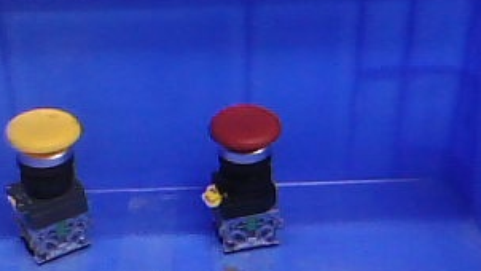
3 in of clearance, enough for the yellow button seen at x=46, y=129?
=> yes
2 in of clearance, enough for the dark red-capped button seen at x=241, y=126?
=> yes
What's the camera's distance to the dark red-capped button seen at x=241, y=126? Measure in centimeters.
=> 38.7
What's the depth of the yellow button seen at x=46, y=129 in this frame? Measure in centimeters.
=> 38.4
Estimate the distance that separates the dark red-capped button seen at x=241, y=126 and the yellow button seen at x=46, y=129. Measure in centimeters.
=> 9.6
